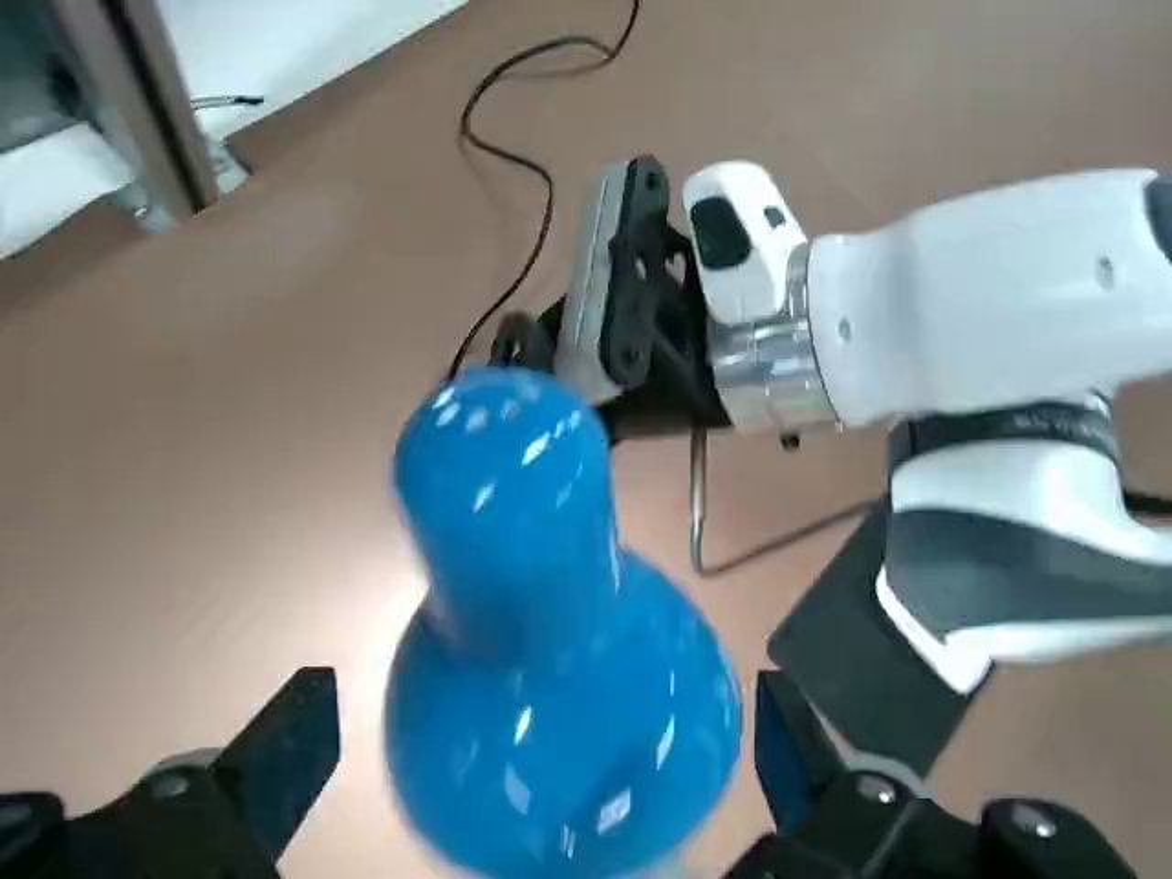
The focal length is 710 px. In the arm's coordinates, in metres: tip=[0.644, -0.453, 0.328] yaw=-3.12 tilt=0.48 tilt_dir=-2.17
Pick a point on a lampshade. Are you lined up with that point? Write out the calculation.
Lampshade: pixel (550, 643)
Going straight down, the gripper lands at: (551, 679)
Offset right in the picture ≈ -0.002 m
Offset up in the picture ≈ 0.008 m
Picture right, in the arm's axes = (cos(yaw), sin(yaw)) = (cos(-3.12), sin(-3.12)) = (-1.000, -0.022)
Picture up, in the arm's axes = (-sin(yaw), cos(yaw)) = (0.022, -1.000)
Move = offset right × picture right + offset up × picture up = -0.002 × (-1.000, -0.022) + 0.008 × (0.022, -1.000) = (0.002, -0.008) m
Target = tip + move = (0.644, -0.453) + (0.002, -0.008) = (0.646, -0.461) m
Length of the move = √(0.002² + (-0.008)²) = 0.008 m
Lined up (within 0.02 m)? 0.008 < 0.02, so yes
